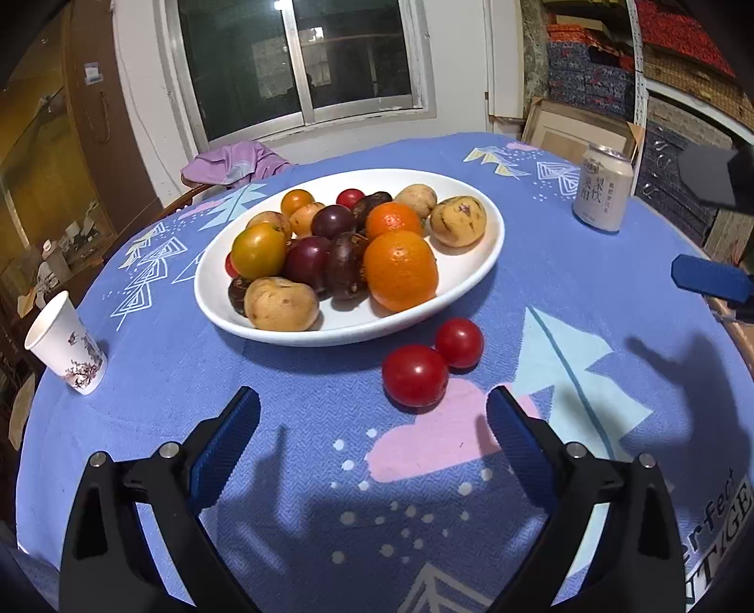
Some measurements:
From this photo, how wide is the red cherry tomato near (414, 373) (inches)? 1.2 in
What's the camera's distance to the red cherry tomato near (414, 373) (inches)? 5.1 in
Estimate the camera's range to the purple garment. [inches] 33.4 in
